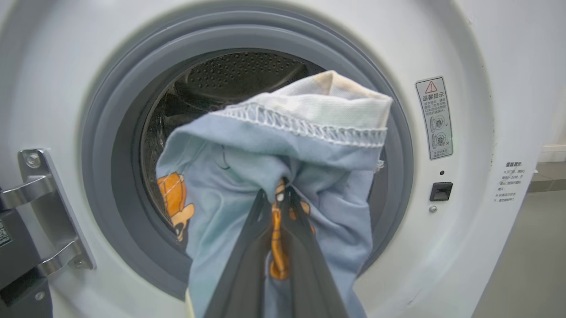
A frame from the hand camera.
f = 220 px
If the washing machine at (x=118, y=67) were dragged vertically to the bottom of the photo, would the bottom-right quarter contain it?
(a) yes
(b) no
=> b
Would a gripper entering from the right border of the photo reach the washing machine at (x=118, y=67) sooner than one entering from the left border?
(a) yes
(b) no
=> b
